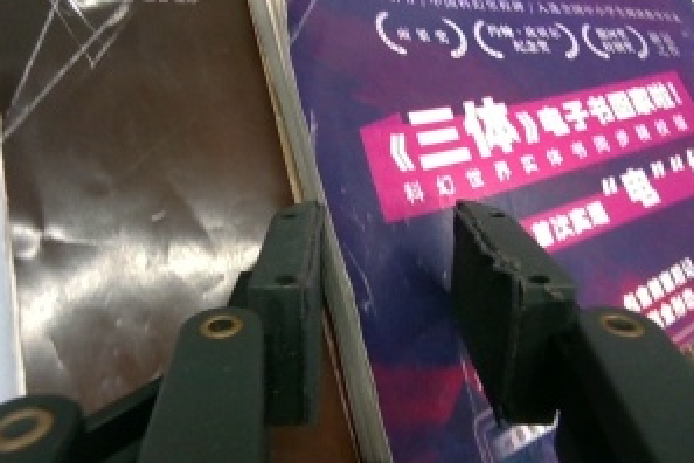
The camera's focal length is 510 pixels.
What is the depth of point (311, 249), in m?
0.08
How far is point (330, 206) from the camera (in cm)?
10.0
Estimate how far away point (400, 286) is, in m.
0.10
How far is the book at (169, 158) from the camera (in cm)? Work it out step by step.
Real size: about 5.6 cm
Edges: (6, 175), (278, 148)
Size in the image = sqrt((278 - 6)^2 + (175 - 148)^2) = 273 px
Depth = focal length * real size / size in the image = 510 * 5.6 / 273 = 10.5 cm
